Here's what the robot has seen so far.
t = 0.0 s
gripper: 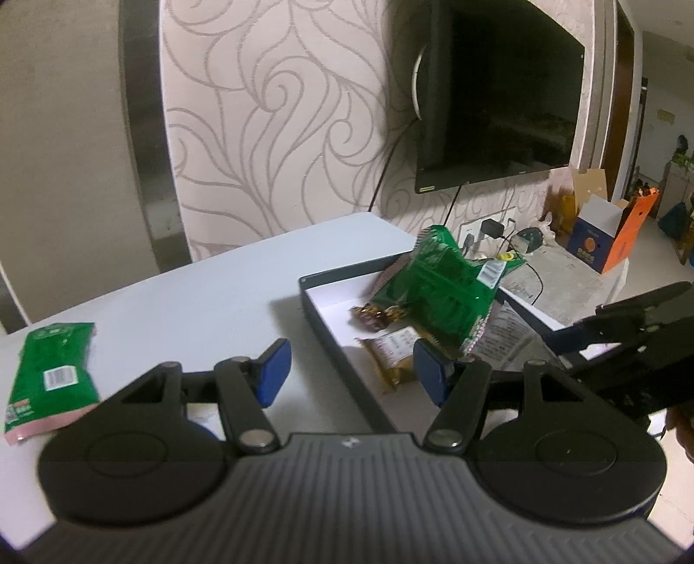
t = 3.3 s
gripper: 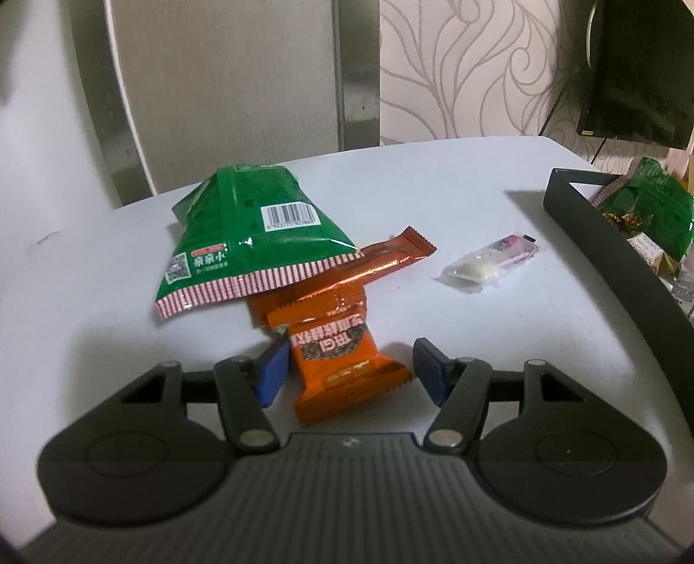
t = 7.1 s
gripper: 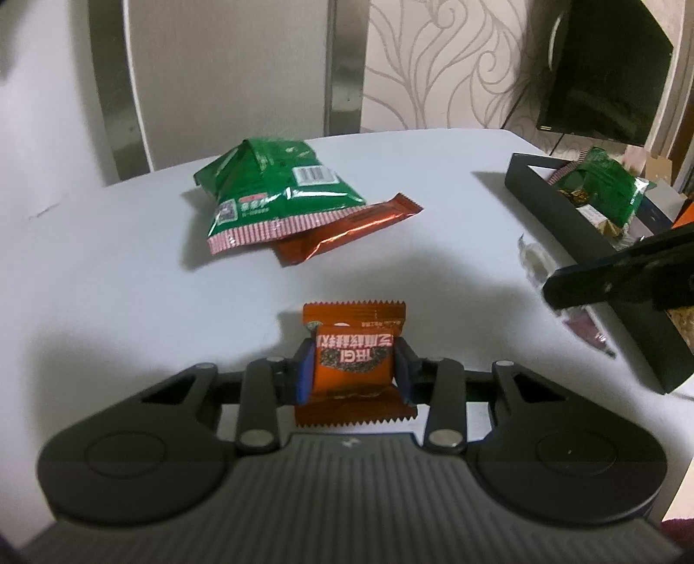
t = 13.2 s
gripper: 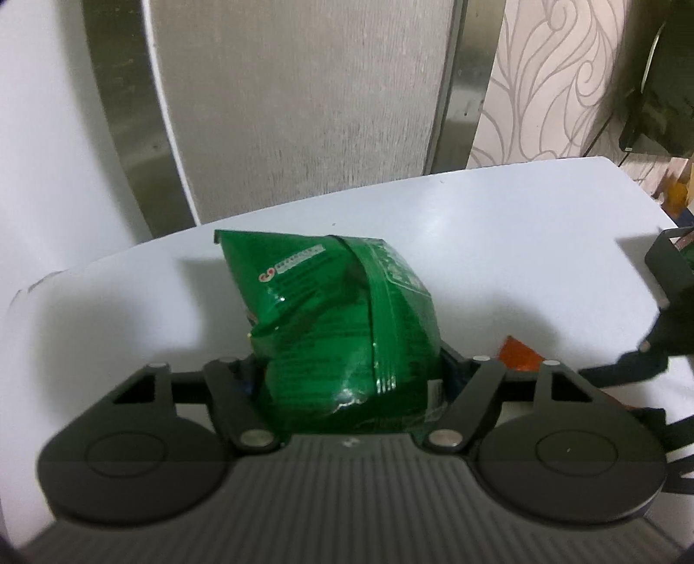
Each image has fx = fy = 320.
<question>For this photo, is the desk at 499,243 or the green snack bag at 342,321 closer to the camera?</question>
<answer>the green snack bag</answer>
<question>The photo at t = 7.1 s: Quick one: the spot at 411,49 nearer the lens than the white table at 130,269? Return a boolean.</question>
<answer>false</answer>
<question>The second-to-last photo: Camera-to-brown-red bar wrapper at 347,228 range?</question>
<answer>about 9.4 inches</answer>
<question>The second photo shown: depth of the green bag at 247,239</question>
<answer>about 6.4 inches</answer>
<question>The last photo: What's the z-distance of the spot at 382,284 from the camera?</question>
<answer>about 4.5 inches</answer>
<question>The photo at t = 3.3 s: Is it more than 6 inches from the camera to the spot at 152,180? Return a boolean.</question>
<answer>true</answer>
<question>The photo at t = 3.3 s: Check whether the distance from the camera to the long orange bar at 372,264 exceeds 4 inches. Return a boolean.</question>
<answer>true</answer>
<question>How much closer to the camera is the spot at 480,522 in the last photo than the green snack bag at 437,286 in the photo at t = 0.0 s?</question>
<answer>8.9 inches</answer>
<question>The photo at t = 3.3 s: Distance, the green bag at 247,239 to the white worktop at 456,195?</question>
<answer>about 7.9 inches</answer>
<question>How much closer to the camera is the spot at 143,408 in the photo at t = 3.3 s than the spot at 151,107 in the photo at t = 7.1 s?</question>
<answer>10.6 inches</answer>
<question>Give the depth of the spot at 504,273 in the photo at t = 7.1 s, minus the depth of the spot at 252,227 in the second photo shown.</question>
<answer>2.7 inches</answer>
